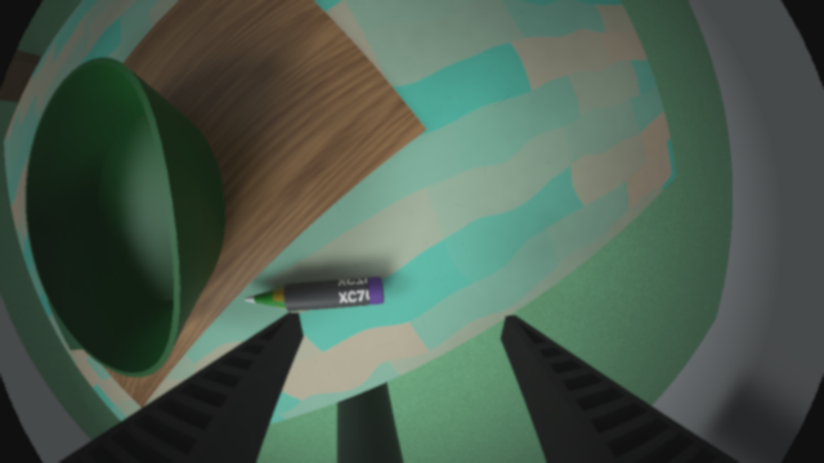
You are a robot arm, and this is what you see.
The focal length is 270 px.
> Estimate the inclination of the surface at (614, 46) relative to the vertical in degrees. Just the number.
90
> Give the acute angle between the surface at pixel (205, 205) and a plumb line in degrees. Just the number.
12
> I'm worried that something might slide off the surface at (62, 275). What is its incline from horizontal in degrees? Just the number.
78
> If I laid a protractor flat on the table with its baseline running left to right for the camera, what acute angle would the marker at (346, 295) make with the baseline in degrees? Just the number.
2
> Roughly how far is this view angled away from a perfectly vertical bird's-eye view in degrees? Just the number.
16
